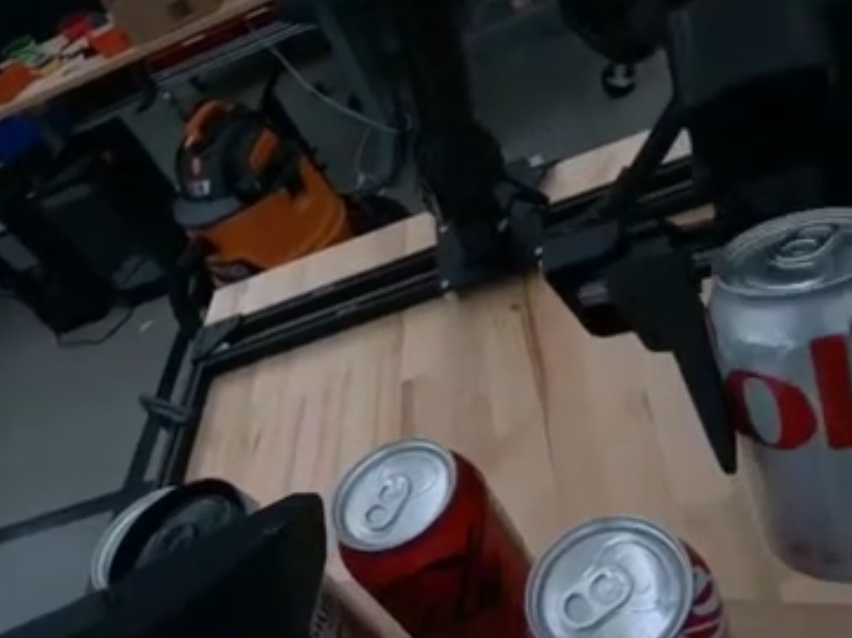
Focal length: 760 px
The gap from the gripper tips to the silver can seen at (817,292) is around 136 mm.
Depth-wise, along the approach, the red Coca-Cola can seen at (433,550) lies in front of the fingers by 148 mm.
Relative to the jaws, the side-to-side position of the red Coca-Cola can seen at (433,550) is 46 mm to the left.
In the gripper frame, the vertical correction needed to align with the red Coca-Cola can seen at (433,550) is 91 mm down.
